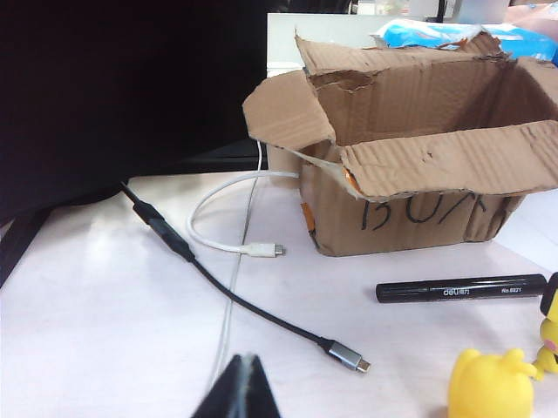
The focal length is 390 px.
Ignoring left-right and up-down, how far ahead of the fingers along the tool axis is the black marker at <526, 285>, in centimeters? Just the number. 18.8
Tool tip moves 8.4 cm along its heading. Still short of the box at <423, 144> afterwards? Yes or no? Yes
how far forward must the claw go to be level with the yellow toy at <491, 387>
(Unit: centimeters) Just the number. 7.3
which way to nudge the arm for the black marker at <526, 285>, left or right right
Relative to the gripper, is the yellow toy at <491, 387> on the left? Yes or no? No
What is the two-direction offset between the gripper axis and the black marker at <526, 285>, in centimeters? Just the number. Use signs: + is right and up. (+20.0, -12.9)
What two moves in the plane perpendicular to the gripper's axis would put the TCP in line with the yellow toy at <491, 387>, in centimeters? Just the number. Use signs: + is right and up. (+11.5, -10.2)
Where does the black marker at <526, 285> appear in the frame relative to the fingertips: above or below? Above
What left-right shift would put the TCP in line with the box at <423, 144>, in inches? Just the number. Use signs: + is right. +4.0
